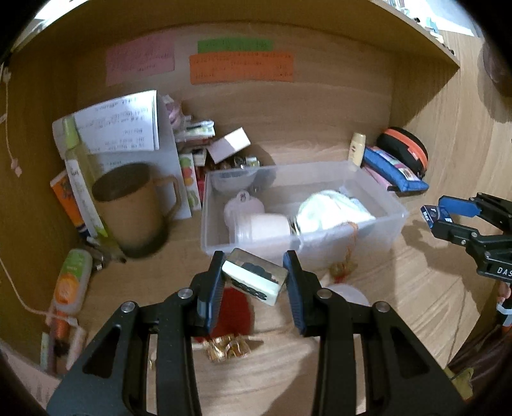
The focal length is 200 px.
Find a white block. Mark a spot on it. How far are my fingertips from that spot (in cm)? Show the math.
Where the fingertips would meet: pixel (255, 258), depth ~ 13.1 cm
White block: pixel (253, 281), depth ~ 9.6 cm
Forward = object depth - fingertip depth = 9.6 - 13.1 = -3.5 cm
Right of the fingertips ~ -0.1 cm
Down from the fingertips ~ 0.3 cm
Straight-line distance = sqrt(forward**2 + right**2 + down**2) = sqrt((-3.5)**2 + (-0.1)**2 + 0.3**2) = 3.5 cm
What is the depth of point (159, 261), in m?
0.24
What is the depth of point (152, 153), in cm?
24.3
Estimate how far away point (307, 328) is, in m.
0.06
